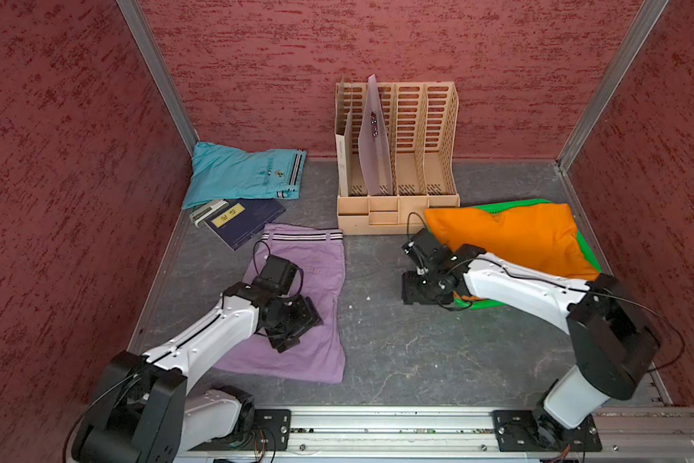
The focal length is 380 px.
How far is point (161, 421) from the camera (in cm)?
40.9
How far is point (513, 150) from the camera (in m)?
1.24
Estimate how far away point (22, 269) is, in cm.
62.2
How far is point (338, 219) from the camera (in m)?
0.99
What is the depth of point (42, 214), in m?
0.66
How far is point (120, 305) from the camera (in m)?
0.87
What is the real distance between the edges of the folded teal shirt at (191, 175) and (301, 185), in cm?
35.5
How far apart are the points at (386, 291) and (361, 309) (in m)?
0.08
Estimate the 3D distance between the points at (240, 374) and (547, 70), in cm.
106.5
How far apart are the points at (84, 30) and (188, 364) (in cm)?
70.1
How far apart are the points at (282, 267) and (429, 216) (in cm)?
40.9
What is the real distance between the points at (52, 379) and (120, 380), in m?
0.41
